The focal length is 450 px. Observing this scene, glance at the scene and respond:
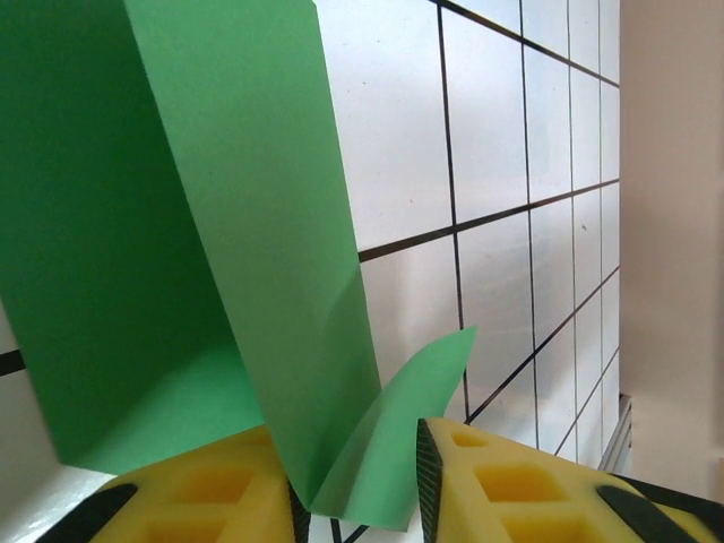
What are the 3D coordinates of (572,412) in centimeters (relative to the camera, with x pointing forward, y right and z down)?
(39.0, 18.7, 12.1)

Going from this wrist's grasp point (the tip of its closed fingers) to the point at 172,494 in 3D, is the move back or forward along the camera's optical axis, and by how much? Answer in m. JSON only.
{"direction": "back", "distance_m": 0.031}

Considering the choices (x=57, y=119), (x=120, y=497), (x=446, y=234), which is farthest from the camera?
(x=446, y=234)

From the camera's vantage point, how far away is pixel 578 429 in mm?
406

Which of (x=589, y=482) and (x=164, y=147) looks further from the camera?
(x=164, y=147)

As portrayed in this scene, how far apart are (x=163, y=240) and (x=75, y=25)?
4.5cm

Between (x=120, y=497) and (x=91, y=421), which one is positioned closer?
(x=120, y=497)

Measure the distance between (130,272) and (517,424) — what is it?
261 mm

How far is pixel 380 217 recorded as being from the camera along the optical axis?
167 mm

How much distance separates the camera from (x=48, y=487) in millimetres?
89

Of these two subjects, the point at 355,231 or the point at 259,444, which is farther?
the point at 355,231

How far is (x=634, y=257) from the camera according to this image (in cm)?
58.0

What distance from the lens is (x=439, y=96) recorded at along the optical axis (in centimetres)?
19.6

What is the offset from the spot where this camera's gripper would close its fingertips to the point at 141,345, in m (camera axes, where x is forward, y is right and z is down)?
(0.006, -0.050, -0.018)

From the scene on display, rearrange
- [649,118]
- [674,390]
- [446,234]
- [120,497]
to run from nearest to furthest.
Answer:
[120,497] → [446,234] → [649,118] → [674,390]

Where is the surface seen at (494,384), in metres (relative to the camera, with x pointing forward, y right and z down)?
(0.256, 0.078, 0.063)

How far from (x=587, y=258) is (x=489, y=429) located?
0.229 metres

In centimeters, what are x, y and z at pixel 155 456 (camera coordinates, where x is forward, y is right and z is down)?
(10.3, -4.8, 4.2)

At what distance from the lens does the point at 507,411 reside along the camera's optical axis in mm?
272

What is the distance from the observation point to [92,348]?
0.093m

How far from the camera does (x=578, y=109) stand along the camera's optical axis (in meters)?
0.366

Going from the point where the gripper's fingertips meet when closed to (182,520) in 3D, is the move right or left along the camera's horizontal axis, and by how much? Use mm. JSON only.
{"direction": "left", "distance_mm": 24}

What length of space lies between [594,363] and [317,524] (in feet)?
1.263

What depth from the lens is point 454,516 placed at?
6.3 centimetres

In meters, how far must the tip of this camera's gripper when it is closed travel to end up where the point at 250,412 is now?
0.039

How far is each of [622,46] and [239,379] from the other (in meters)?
0.623

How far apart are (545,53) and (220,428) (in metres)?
0.309
